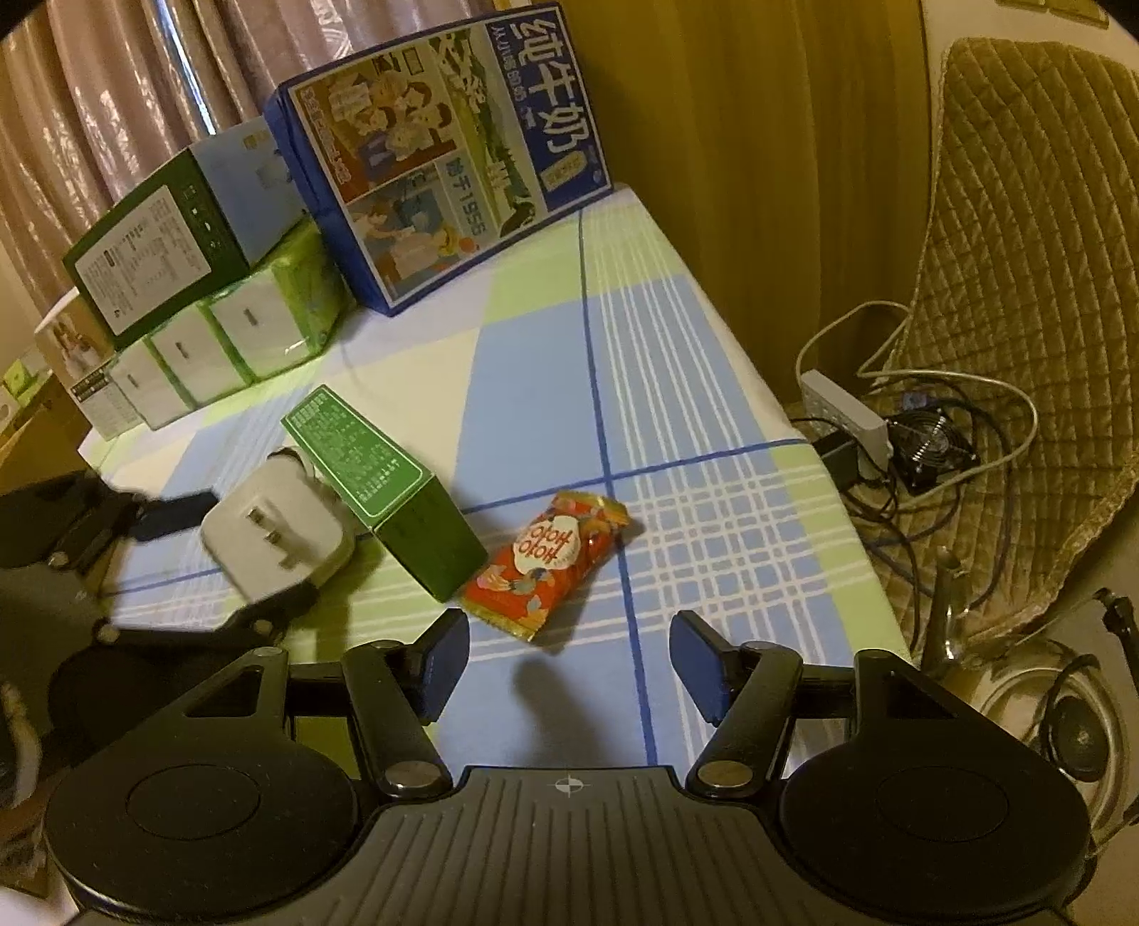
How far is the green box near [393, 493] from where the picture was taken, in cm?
Approximately 18.8 centimeters
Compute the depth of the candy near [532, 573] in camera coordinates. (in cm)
Approximately 19.8 centimeters
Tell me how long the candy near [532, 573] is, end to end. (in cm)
Approximately 6.9 centimeters
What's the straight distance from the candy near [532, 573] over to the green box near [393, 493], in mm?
Approximately 60 millimeters
